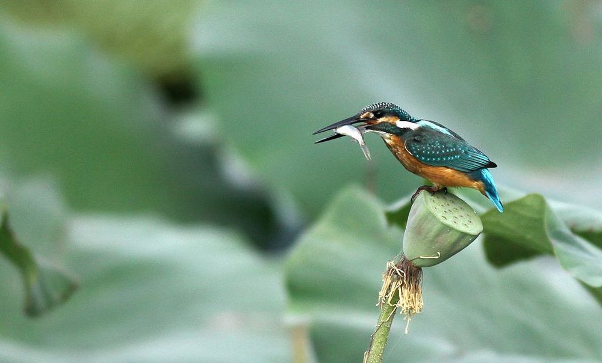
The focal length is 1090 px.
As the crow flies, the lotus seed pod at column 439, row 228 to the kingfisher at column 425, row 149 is 6.9 cm.
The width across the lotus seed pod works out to 6.0 cm.
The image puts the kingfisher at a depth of 84.0 cm.
